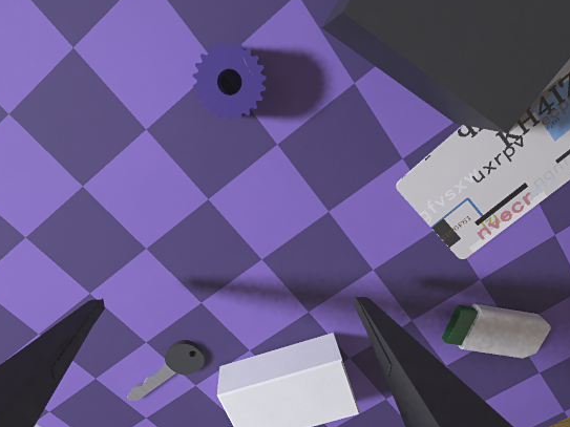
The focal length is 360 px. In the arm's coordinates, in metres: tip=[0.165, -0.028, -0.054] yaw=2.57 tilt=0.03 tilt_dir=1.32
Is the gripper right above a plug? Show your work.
Plug: pixel (495, 331)
Spot straight below the gripper: (232, 272)
Gap right in the image ≈ 0.132 m
Gap up in the image ≈ -0.031 m
Image right, in the arm's axes = (cos(yaw), sin(yaw)) = (cos(2.57), sin(2.57)) = (-0.841, 0.541)
Image up, in the arm's axes = (-sin(yaw), cos(yaw)) = (-0.541, -0.841)
Move = gap right × image right + gap up × image up = 0.132 × (-0.841, 0.541) + (-0.031) × (-0.541, -0.841) = (-0.094, 0.097) m
Goal = tip + move = (0.165, -0.028) + (-0.094, 0.097) = (0.071, 0.069) m
Length of the move = √((-0.094)² + 0.097²) = 0.135 m
Lined up (within 0.02 m)? 0.135 ≥ 0.02, so no
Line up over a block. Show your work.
Block: pixel (287, 389)
Spot straight below the gripper: (232, 272)
Gap right in the image ≈ 0.026 m
Gap up in the image ≈ -0.053 m
Image right, in the arm's axes = (cos(yaw), sin(yaw)) = (cos(2.57), sin(2.57)) = (-0.841, 0.541)
Image up, in the arm's axes = (-sin(yaw), cos(yaw)) = (-0.541, -0.841)
Move = gap right × image right + gap up × image up = 0.026 × (-0.841, 0.541) + (-0.053) × (-0.541, -0.841) = (0.007, 0.059) m
Goal = tip + move = (0.165, -0.028) + (0.007, 0.059) = (0.172, 0.031) m
Length of the move = √(0.007² + 0.059²) = 0.059 m
Lined up before the move (within 0.02 m)? 0.059 ≥ 0.02, so no
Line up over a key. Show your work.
Key: pixel (173, 365)
Spot straight below the gripper: (232, 272)
Gap right in the image ≈ -0.033 m
Gap up in the image ≈ -0.054 m
Image right, in the arm's axes = (cos(yaw), sin(yaw)) = (cos(2.57), sin(2.57)) = (-0.841, 0.541)
Image up, in the arm's axes = (-sin(yaw), cos(yaw)) = (-0.541, -0.841)
Move = gap right × image right + gap up × image up = -0.033 × (-0.841, 0.541) + (-0.054) × (-0.541, -0.841) = (0.057, 0.028) m
Goal = tip + move = (0.165, -0.028) + (0.057, 0.028) = (0.222, 0.000) m
Length of the move = √(0.057² + 0.028²) = 0.064 m
Lined up before the move (within 0.02 m)? 0.064 ≥ 0.02, so no
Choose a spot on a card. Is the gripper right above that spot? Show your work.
Card: pixel (506, 167)
Spot straight below the gripper: (232, 272)
Gap right in the image ≈ 0.120 m
Gap up in the image ≈ 0.051 m
Image right, in the arm's axes = (cos(yaw), sin(yaw)) = (cos(2.57), sin(2.57)) = (-0.841, 0.541)
Image up, in the arm's axes = (-sin(yaw), cos(yaw)) = (-0.541, -0.841)
Move = gap right × image right + gap up × image up = 0.120 × (-0.841, 0.541) + 0.051 × (-0.541, -0.841) = (-0.129, 0.022) m
Goal = tip + move = (0.165, -0.028) + (-0.129, 0.022) = (0.036, -0.006) m
Length of the move = √((-0.129)² + 0.022²) = 0.131 m
Lined up (within 0.02 m)? 0.131 ≥ 0.02, so no
